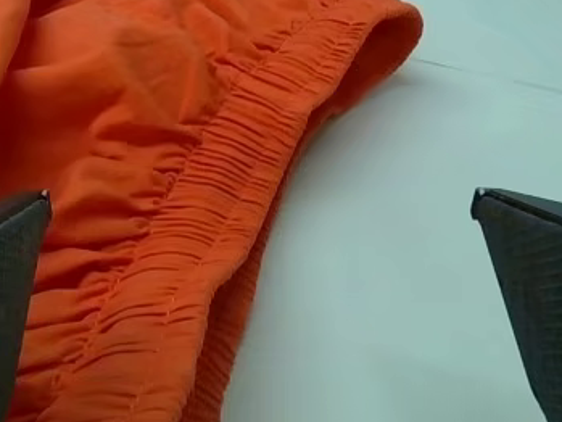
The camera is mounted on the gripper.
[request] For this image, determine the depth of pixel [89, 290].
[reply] 4.9 inches
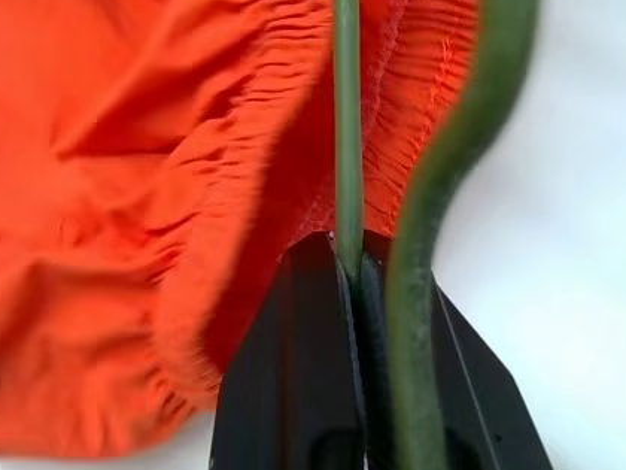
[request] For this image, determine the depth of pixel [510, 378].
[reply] 2.8 inches
